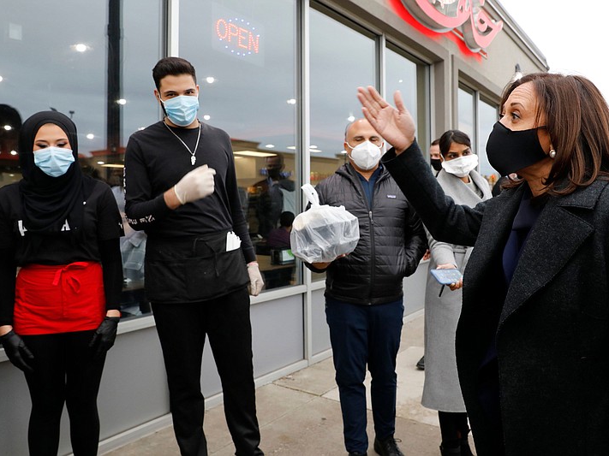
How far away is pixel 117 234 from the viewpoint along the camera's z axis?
2473mm

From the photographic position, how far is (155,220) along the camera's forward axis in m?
2.31

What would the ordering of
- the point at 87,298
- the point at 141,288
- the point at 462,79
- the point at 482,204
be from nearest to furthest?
the point at 482,204
the point at 87,298
the point at 141,288
the point at 462,79

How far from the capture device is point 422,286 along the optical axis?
6.85 metres

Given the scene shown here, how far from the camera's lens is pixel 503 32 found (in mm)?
9754

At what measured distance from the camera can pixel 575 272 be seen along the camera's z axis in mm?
1286

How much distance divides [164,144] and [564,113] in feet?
5.82

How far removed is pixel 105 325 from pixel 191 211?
25.6 inches

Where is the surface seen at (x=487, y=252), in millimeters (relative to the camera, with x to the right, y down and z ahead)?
(559, 76, 1543)

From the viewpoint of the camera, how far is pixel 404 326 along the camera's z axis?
20.0 feet

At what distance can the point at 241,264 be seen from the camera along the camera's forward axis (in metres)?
2.61

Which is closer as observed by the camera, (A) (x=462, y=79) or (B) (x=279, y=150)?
(B) (x=279, y=150)

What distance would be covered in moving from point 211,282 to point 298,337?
2334 millimetres

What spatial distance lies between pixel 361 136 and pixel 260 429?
2.01 metres

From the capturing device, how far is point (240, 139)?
4.25 m

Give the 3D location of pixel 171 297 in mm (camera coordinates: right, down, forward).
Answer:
(-624, 326, 2408)

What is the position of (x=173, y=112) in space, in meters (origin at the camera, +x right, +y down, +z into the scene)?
(-0.63, -0.55, 2.45)

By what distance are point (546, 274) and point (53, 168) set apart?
80.3 inches

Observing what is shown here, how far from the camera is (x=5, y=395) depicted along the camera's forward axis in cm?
262

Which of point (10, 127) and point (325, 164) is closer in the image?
point (10, 127)

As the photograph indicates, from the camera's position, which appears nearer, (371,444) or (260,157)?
(371,444)

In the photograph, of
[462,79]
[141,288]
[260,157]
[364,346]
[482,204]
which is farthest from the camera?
[462,79]

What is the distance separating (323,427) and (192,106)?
2228mm
